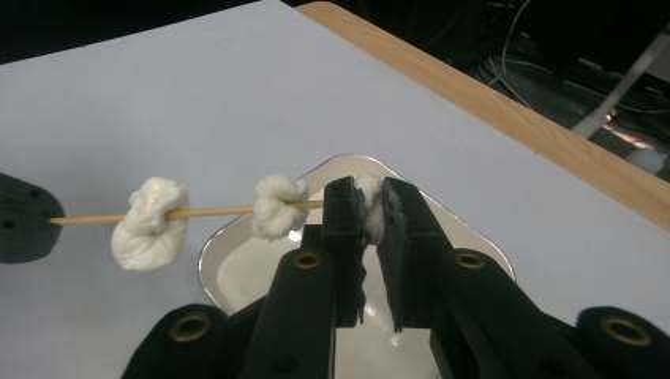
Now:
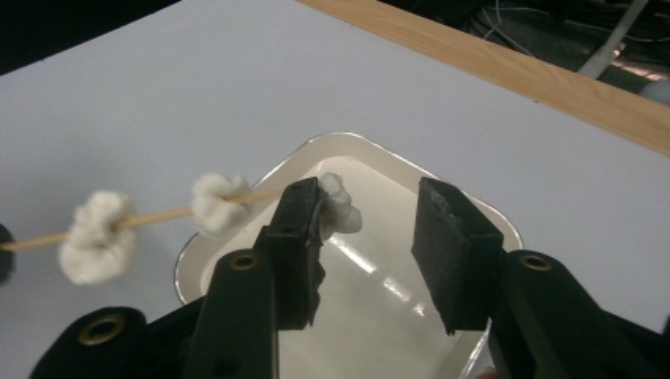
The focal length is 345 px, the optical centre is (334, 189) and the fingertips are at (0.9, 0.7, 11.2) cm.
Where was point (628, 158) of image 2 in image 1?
[613, 216]
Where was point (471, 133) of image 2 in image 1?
[477, 173]
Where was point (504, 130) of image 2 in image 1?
[506, 175]
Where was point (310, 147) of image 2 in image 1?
[331, 165]
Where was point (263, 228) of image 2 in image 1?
[311, 226]
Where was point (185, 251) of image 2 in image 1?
[206, 248]
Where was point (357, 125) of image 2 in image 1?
[374, 151]
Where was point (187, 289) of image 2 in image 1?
[208, 285]
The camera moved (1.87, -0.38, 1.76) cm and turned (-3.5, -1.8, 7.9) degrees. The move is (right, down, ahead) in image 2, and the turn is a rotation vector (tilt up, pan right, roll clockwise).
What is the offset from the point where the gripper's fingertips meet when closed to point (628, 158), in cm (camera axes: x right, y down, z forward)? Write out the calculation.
Same point in image 1: (613, 216)
Lens distortion: small
Corrected for the turn = (613, 216) rotated by (3.5, 1.8, -7.9) degrees = (631, 155)
Shift in x = 631 - 628 = 3 px, too small to triangulate
Depth ≈ 24.2 cm
Right of the camera ≈ 20.9 cm
Down from the camera ≈ -2.2 cm
Offset = (right, down, depth) - fingertips = (20.9, -2.2, 24.2) - (0.9, 0.7, 11.2) = (20.0, -2.9, 13.0) cm
If I closed now, would that point be between the fingertips? no
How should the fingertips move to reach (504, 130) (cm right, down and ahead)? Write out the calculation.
Same point in image 1: (506, 175)
Lens distortion: small
Corrected for the turn = (506, 175) rotated by (3.5, 1.8, -7.9) degrees = (516, 129)
Shift in x = 516 - 504 = 12 px
Pixels from centre = 516 - 334 = 182 px
Depth = (focal length × move right - pixels from centre × move ahead) / shift = (345 × 1.87 - 182 × 1.76) / 12 = (645.15 - 320.32) / 12 = 324.83 / 12 = 27.1 cm
Right of the camera ≈ 13.5 cm
Down from the camera ≈ -4.7 cm
Offset = (right, down, depth) - fingertips = (13.5, -4.7, 27.1) - (0.9, 0.7, 11.2) = (12.6, -5.4, 15.9) cm
If I closed now, would that point be between the fingertips? no
